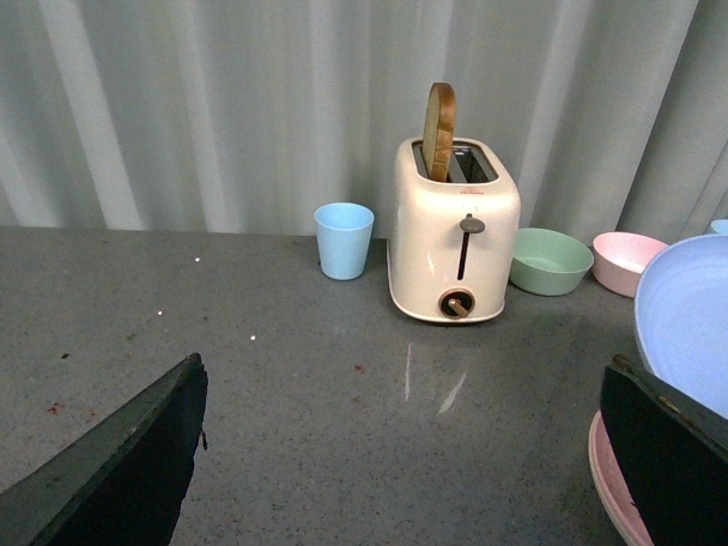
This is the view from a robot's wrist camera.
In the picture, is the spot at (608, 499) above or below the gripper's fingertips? below
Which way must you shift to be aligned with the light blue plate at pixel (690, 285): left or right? right
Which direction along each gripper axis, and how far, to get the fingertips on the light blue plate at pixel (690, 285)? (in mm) 234 millimeters to the right, 113 millimeters down, 217 millimeters forward
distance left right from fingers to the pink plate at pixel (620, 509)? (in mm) 185 millimeters to the right
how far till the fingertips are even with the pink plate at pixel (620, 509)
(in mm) about 138 millimeters
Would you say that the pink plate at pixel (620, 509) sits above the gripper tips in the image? no
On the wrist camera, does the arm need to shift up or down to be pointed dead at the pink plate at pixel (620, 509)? down
